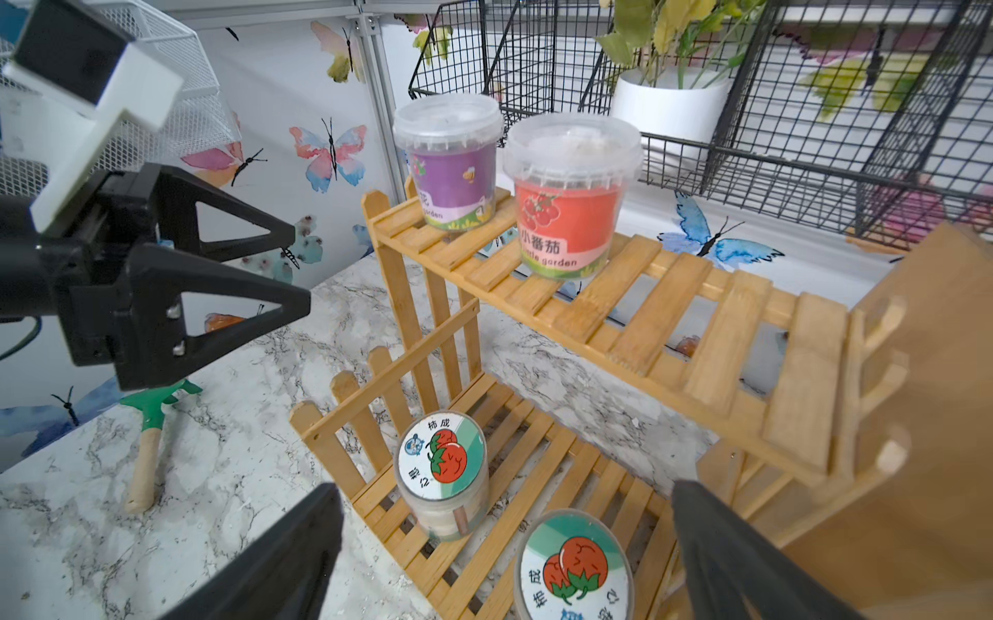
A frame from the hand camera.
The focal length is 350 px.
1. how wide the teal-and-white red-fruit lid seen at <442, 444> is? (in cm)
8
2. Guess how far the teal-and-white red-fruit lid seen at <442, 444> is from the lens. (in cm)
32
